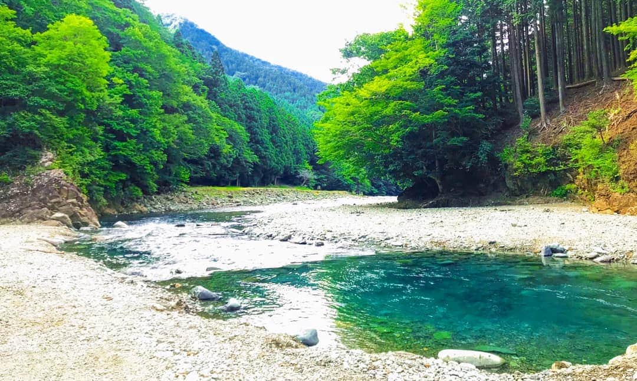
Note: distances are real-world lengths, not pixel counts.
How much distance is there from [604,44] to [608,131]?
289 inches

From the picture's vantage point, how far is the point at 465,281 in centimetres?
766

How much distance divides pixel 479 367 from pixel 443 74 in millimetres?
21294

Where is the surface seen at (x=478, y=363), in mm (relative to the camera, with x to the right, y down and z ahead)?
(1736, 1870, 4078)

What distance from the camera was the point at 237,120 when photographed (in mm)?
56656

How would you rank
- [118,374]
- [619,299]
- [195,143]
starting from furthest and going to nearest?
[195,143] > [619,299] > [118,374]

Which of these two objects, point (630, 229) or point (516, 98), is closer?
point (630, 229)

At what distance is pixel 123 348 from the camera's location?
4133mm

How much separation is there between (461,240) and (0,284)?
10830 mm

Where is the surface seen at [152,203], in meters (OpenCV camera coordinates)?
(-12.99, 1.04, 29.44)

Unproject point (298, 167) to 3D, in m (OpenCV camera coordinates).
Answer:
(-3.64, -4.17, 67.38)

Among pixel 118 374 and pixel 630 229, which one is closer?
pixel 118 374

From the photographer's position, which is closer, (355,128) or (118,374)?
(118,374)

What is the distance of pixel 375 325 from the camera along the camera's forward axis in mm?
5512

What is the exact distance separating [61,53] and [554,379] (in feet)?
82.0

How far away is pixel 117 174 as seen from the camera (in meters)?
25.1

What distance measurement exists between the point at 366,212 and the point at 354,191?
51.6m

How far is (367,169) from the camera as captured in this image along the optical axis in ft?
86.7

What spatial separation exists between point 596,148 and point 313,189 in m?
54.5

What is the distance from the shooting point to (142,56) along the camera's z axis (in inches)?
1261

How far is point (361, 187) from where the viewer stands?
2820 inches

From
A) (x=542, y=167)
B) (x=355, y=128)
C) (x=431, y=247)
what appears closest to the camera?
(x=431, y=247)

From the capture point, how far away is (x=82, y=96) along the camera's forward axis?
2089 cm
